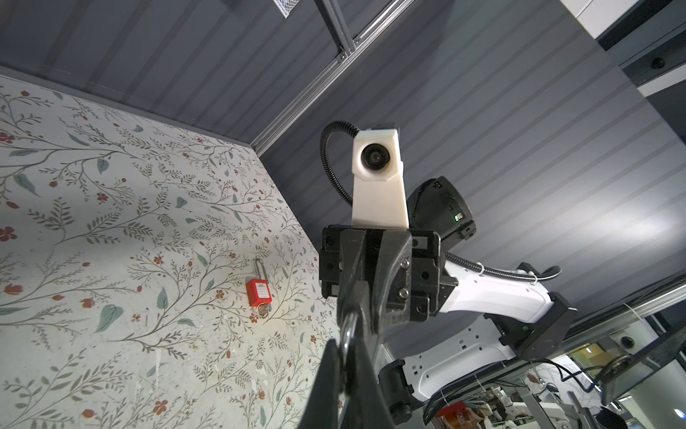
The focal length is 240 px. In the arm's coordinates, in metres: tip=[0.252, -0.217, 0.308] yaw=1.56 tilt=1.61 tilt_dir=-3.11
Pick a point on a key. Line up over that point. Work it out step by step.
Key: pixel (348, 331)
Spot straight below the gripper: below the picture
Error right in the picture ≈ -0.001 m
Error up in the picture ≈ 0.007 m
Picture right, in the arm's axes = (cos(yaw), sin(yaw)) = (cos(1.56), sin(1.56)) = (0.011, 1.000)
Picture up, in the arm's axes = (-sin(yaw), cos(yaw)) = (-1.000, 0.011)
Move = error right × picture right + error up × picture up = -0.001 × (0.011, 1.000) + 0.007 × (-1.000, 0.011) = (-0.007, -0.001) m
Goal = tip + move = (0.252, -0.217) + (-0.007, -0.001) = (0.245, -0.218) m
Distance to move = √((-0.007)² + (-0.001)²) = 0.007 m
Already lined up (within 0.02 m)? 0.007 < 0.02, so yes
